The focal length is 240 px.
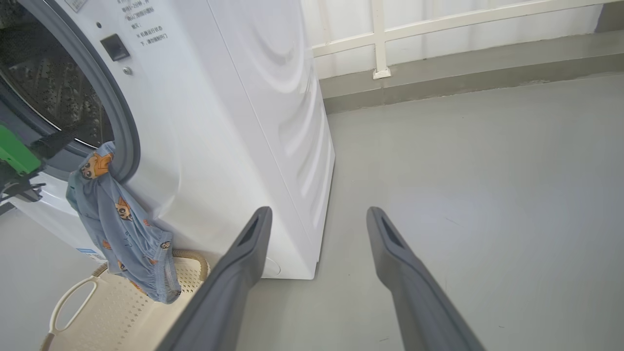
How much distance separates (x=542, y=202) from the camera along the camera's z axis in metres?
0.429

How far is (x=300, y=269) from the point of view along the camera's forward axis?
399 millimetres

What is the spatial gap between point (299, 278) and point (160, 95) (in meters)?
0.349

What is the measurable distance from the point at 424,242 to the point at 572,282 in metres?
0.203

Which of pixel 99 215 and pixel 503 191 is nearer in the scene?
pixel 99 215

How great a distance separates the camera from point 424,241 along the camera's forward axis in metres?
0.437

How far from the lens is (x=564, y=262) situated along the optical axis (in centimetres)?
34.2

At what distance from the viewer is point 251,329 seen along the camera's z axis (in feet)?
1.292

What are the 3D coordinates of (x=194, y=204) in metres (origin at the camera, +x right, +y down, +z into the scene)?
(-0.159, 0.039, 0.321)

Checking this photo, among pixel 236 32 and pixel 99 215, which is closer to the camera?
pixel 236 32

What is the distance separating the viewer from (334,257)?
0.462m

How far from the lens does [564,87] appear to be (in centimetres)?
69.5

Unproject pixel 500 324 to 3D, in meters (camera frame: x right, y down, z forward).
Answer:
(0.252, 0.199, 0.307)

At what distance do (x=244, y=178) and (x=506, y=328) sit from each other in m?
0.389

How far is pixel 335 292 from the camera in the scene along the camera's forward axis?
1.331 feet

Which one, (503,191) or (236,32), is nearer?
(236,32)

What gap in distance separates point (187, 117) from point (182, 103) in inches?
0.59

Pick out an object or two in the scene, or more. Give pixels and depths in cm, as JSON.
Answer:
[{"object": "washing machine", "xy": [220, 122], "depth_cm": 23.0}, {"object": "cream basket", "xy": [112, 317], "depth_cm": 44.0}, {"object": "clothes", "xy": [122, 229], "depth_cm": 35.2}]
